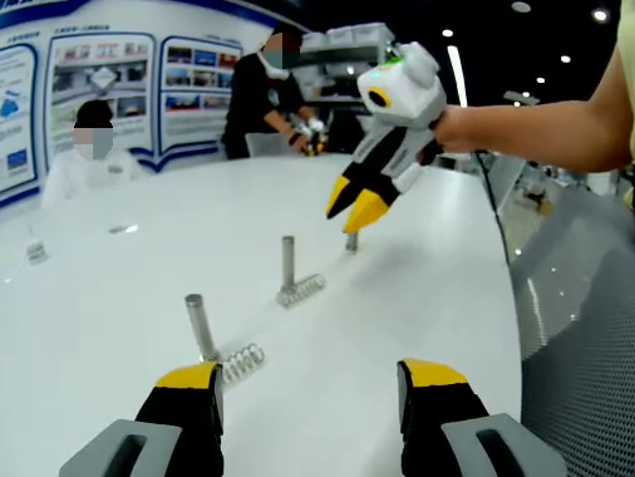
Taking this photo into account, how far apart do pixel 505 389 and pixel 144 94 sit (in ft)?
8.249

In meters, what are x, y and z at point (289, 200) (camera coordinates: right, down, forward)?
(-0.063, -0.086, 0.589)

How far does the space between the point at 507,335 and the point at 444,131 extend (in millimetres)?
217

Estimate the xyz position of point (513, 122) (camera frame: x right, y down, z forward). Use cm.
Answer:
(23.0, -13.4, 22.5)

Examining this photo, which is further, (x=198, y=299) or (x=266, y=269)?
(x=266, y=269)

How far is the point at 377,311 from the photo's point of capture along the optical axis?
0.244m

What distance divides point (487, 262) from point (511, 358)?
7.92 inches

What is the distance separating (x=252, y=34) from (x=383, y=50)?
146.9 centimetres

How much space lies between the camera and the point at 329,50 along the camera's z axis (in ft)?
7.070

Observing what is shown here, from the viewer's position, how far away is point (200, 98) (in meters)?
2.087

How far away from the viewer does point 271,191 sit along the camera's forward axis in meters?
0.660

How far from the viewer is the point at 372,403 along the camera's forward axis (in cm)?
15.0

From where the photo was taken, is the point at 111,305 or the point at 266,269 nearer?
the point at 111,305

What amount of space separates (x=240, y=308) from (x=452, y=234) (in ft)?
1.289

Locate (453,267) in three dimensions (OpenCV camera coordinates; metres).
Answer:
(0.186, 0.040, 0.329)

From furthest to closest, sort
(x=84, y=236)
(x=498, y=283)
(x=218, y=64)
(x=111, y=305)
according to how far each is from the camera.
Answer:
(x=218, y=64) > (x=84, y=236) > (x=498, y=283) > (x=111, y=305)

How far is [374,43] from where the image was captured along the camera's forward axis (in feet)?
6.208

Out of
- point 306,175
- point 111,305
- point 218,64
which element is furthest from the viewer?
point 218,64

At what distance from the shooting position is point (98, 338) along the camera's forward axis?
0.166 metres

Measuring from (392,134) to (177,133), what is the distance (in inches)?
92.98

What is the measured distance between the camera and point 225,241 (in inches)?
14.59

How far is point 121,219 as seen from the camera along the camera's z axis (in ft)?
1.458

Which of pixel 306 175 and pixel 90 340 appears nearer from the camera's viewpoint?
pixel 90 340
